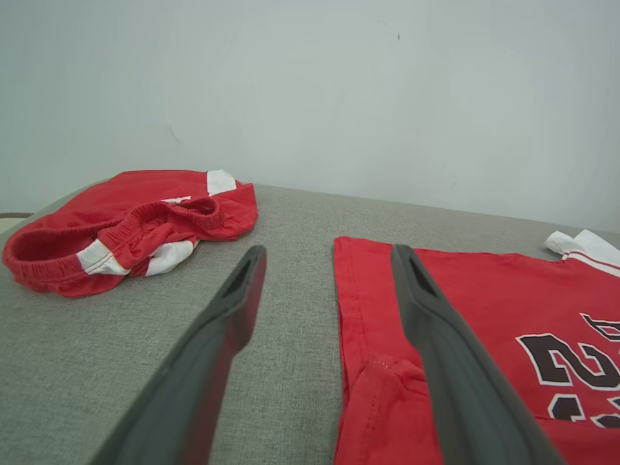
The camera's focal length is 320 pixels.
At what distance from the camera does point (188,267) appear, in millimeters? Roughly 271 mm from the viewpoint.
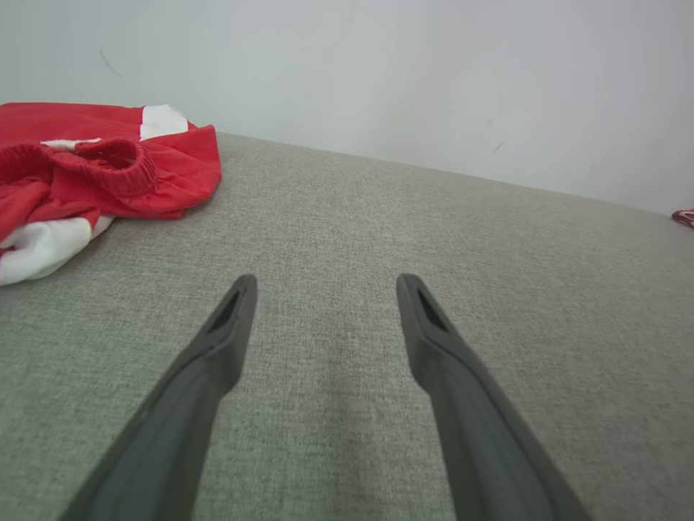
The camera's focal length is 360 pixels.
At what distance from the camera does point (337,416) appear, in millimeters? Roughly 127 mm from the viewpoint.
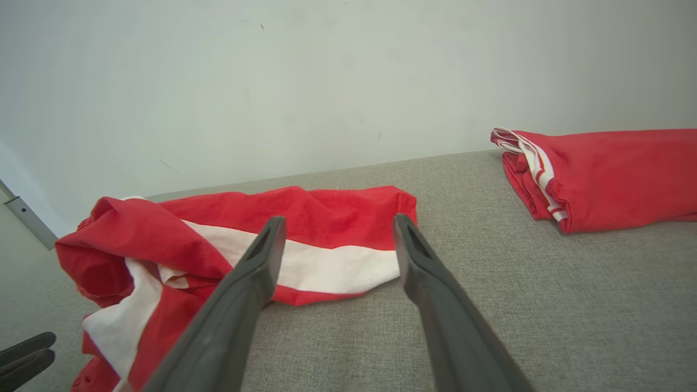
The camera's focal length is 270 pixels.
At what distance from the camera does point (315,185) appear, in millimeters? Roughly 384 mm from the viewpoint.
